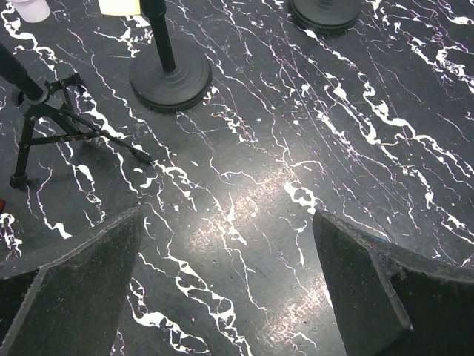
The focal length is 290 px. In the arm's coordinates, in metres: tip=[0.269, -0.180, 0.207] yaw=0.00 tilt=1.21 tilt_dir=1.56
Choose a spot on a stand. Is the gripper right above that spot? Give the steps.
Stand: at (170, 84)
Spot straight below the gripper: (222, 252)
Error right in the image ≈ -0.070 m
Error up in the image ≈ 0.207 m
Image right, in the arm's axes = (cos(yaw), sin(yaw)) = (cos(0.00), sin(0.00)) = (1.000, 0.000)
Image up, in the arm's axes = (-sin(yaw), cos(yaw)) = (0.000, 1.000)
Move = error right × image right + error up × image up = -0.070 × (1.000, 0.000) + 0.207 × (0.000, 1.000) = (-0.070, 0.207) m
Target = tip + move = (0.269, -0.180) + (-0.070, 0.207) = (0.199, 0.027) m
Length of the move = √((-0.070)² + 0.207²) = 0.219 m
Lined up (within 0.02 m)? 0.219 ≥ 0.02, so no
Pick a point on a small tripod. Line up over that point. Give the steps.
Small tripod: at (37, 101)
Spot straight below the gripper: (222, 252)
Error right in the image ≈ -0.177 m
Error up in the image ≈ 0.126 m
Image right, in the arm's axes = (cos(yaw), sin(yaw)) = (cos(0.00), sin(0.00)) = (1.000, 0.000)
Image up, in the arm's axes = (-sin(yaw), cos(yaw)) = (0.000, 1.000)
Move = error right × image right + error up × image up = -0.177 × (1.000, 0.000) + 0.126 × (0.000, 1.000) = (-0.177, 0.126) m
Target = tip + move = (0.269, -0.180) + (-0.177, 0.126) = (0.092, -0.054) m
Length of the move = √((-0.177)² + 0.126²) = 0.217 m
Lined up already (within 0.02 m)? 0.217 ≥ 0.02, so no
